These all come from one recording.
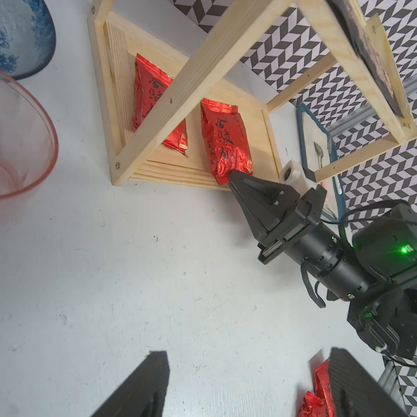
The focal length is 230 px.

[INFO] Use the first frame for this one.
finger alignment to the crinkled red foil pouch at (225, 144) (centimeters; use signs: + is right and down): (-1.4, -3.9)
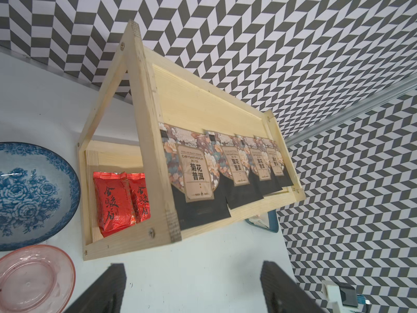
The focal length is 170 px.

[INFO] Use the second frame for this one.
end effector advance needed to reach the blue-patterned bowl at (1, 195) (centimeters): 12.4
